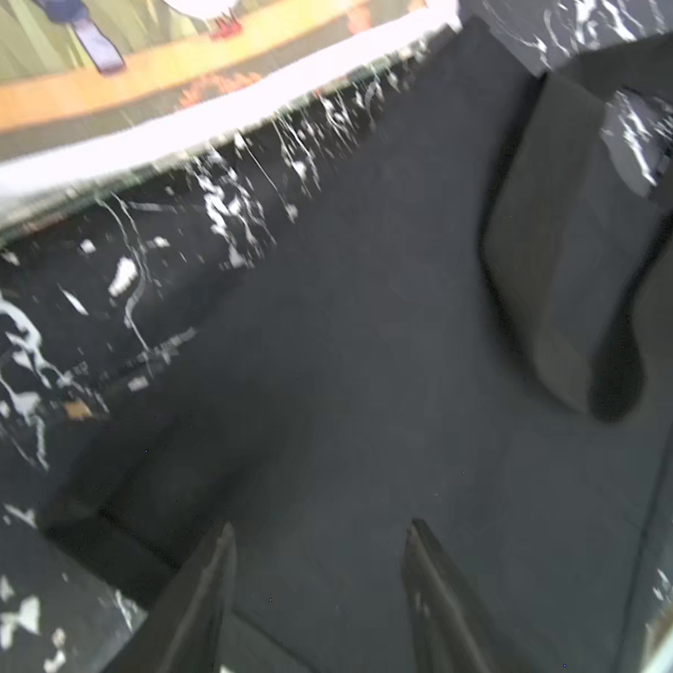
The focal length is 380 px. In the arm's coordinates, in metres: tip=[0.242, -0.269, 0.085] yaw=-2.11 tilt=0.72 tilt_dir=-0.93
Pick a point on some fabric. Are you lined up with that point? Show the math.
Fabric: pixel (351, 408)
Spot straight below the gripper: (270, 484)
Offset right in the image ≈ 0.037 m
Offset up in the image ≈ 0.030 m
Image right, in the arm's axes = (cos(yaw), sin(yaw)) = (cos(-2.11), sin(-2.11)) = (-0.513, -0.858)
Image up, in the arm's axes = (-sin(yaw), cos(yaw)) = (0.858, -0.513)
Move = offset right × image right + offset up × image up = 0.037 × (-0.513, -0.858) + 0.030 × (0.858, -0.513) = (0.007, -0.047) m
New position = tip + move = (0.242, -0.269) + (0.007, -0.047) = (0.249, -0.316) m
Length of the move = √(0.007² + (-0.047)²) = 0.048 m
Lined up (within 0.02 m)? 0.048 ≥ 0.02, so no
